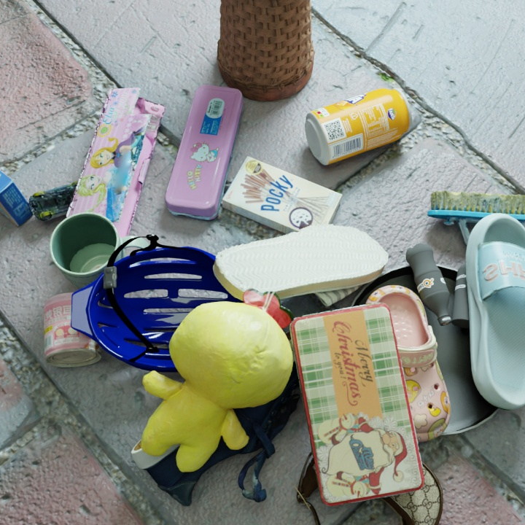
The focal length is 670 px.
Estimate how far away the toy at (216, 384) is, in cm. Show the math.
Edge pixels: (244, 302), (138, 459)
True size across the view ≈ 19.8 cm
Apparent size = √((244 − 138)² + (459 − 302)²) = 189 px
Depth = focal length × true size ÷ apparent size = 670 × 19.8 ÷ 189 = 70.2 cm
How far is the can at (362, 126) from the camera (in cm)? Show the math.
Edge pixels: (310, 149), (416, 111)
True size across the view ≈ 16.3 cm
Apparent size = √((416 − 310)² + (149 − 111)²) = 113 px
Depth = focal length × true size ÷ apparent size = 670 × 16.3 ÷ 113 = 96.6 cm
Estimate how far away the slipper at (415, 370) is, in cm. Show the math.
Edge pixels: (386, 285), (442, 434)
True size across the view ≈ 18.9 cm
Apparent size = √((442 − 386)² + (434 − 285)²) = 159 px
Depth = focal length × true size ÷ apparent size = 670 × 18.9 ÷ 159 = 79.6 cm
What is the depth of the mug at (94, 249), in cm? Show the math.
Edge pixels: (74, 287), (146, 239)
True size across the view ≈ 11.0 cm
Apparent size = √((146 − 74)² + (287 − 239)²) = 87 px
Depth = focal length × true size ÷ apparent size = 670 × 11.0 ÷ 87 = 84.7 cm
